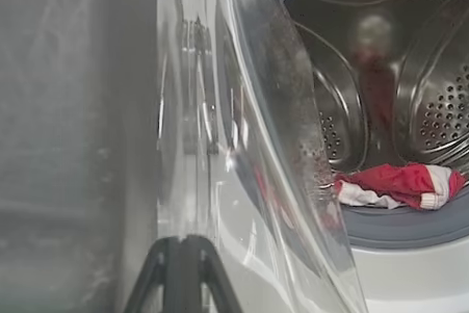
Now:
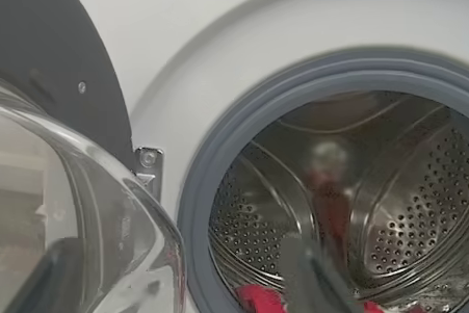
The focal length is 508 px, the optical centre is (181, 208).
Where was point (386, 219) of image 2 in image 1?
[435, 93]
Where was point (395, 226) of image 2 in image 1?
[444, 98]
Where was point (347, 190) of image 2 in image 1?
[393, 64]
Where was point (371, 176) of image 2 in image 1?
[417, 47]
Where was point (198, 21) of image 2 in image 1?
out of view
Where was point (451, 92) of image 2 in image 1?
out of view
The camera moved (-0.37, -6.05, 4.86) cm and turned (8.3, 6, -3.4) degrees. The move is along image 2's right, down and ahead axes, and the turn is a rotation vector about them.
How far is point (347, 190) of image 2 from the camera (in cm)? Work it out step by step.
Match in image 1: (393, 64)
Lens distortion: small
Without the rotation = (393, 64) rotated by (-8.3, -6, 3.4) degrees = (334, 155)
Shift in y = 155 − 190 = -35 px
Pixels from centre = 155 − 208 = -53 px
Depth = (focal length × move down − pixels from centre × move ahead) / shift = (508 × (-6.05) − (-53) × 4.86) / (-35) = (-3073.4 − (-257.58)) / (-35) = -2815.82 / (-35) = 80.5 cm
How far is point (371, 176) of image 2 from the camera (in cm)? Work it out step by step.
Match in image 1: (417, 47)
Lens distortion: small
Without the rotation = (417, 47) rotated by (-8.3, -6, 3.4) degrees = (355, 141)
Shift in y = 141 − 176 = -35 px
Pixels from centre = 141 − 208 = -67 px
Depth = (focal length × move down − pixels from centre × move ahead) / shift = (508 × (-6.05) − (-67) × 4.86) / (-35) = (-3073.4 − (-325.62)) / (-35) = -2747.78 / (-35) = 78.5 cm
